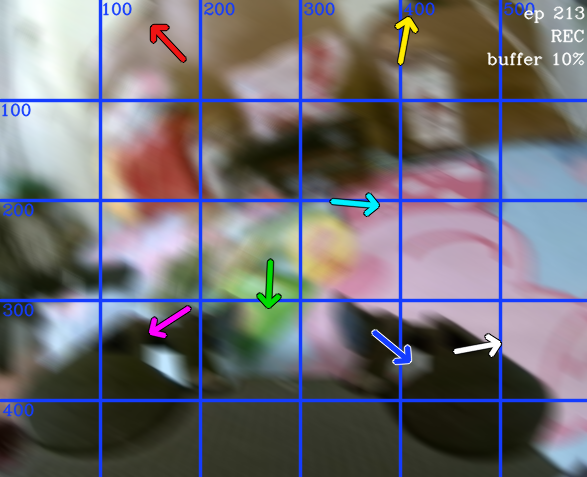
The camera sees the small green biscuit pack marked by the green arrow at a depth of 7.2 inches.
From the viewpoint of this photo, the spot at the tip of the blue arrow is 4.8 inches away.
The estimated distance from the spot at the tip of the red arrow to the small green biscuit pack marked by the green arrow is 27.0 inches.
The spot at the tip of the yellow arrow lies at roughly 12.6 inches from the camera.
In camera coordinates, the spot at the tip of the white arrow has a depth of 4.1 inches.
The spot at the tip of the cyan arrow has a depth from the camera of 10.6 inches.
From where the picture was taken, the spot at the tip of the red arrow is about 17.9 inches away.
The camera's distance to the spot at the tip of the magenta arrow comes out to 3.1 inches.
